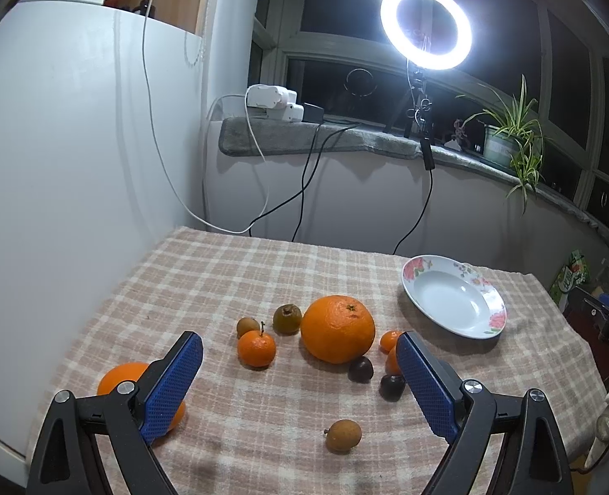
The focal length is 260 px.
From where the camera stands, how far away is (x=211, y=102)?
493 mm

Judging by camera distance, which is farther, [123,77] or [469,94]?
[469,94]

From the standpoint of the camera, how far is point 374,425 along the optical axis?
182 mm

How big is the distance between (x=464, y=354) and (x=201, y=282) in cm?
36.1

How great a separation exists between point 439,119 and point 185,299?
4.380ft

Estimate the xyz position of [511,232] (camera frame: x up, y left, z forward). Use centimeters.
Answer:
(5.4, -59.1, 55.3)

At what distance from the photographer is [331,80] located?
3.524ft

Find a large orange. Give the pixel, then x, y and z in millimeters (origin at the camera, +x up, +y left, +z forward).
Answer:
(338,334), at (-78, -30, 219)

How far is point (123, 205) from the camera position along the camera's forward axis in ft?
0.975

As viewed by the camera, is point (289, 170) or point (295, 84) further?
point (295, 84)

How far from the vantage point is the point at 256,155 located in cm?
52.1

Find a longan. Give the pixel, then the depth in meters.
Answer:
[343, 435], 0.153 meters

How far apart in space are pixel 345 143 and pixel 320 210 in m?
0.166

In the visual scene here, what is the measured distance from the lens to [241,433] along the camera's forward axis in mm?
166

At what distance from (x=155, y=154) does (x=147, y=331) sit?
0.284m

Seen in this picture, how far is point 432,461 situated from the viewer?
0.144 m

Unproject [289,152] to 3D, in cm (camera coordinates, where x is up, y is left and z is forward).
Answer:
(20.2, 3.2, 51.5)

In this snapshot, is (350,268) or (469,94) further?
(469,94)

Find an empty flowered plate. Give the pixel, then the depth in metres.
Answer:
[493,319], 0.281 metres

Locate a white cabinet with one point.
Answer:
(55, 173)

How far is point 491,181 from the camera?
1.625 feet

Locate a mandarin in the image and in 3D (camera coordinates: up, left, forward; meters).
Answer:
(257,349), at (-0.094, 0.044, 0.220)
